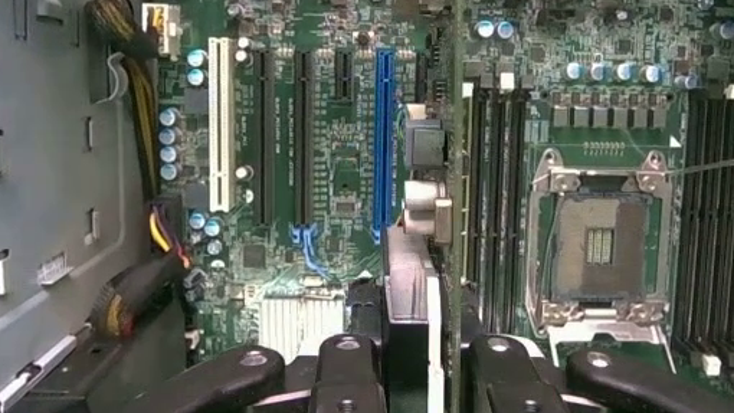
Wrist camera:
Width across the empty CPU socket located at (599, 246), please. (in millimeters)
Approximately 49 millimetres
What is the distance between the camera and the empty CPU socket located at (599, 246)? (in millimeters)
Approximately 302 millimetres
